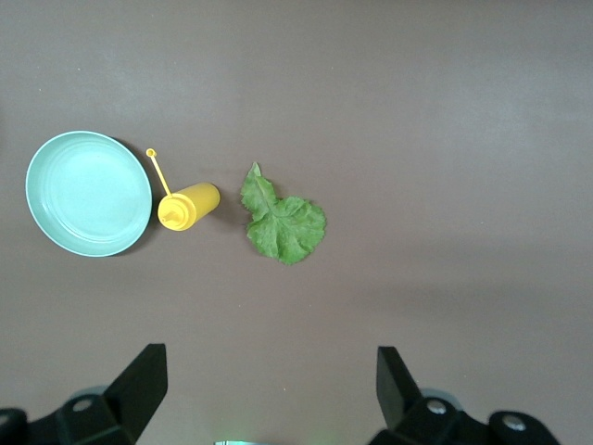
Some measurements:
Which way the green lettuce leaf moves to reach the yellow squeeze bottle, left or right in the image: left.
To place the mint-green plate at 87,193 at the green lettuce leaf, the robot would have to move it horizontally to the right in the image.
